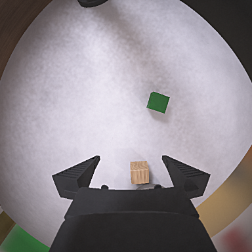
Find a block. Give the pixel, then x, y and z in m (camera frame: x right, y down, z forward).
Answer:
[158,102], at (0.056, -0.040, 0.192)

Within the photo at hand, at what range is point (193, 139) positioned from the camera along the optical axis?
23.4cm

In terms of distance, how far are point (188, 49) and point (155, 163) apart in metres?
0.272

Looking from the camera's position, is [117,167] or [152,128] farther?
[117,167]

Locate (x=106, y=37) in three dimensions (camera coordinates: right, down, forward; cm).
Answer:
(-4.6, -18.8, 19.7)

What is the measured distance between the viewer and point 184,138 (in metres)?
0.234

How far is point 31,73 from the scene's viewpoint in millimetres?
218

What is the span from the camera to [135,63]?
20.8 centimetres

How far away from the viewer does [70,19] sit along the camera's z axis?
185 millimetres

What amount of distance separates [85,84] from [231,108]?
35.9 centimetres

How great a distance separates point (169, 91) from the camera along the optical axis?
216mm

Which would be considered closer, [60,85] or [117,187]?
[60,85]

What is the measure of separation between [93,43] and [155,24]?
14.6cm

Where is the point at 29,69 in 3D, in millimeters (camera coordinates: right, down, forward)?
(-265, -151, 216)

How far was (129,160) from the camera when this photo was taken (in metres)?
0.250

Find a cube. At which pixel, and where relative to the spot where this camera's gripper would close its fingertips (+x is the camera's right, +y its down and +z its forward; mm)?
(139, 172), offset (20, 52, 79)

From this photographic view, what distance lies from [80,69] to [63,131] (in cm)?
14.4

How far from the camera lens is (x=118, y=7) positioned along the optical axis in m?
0.176
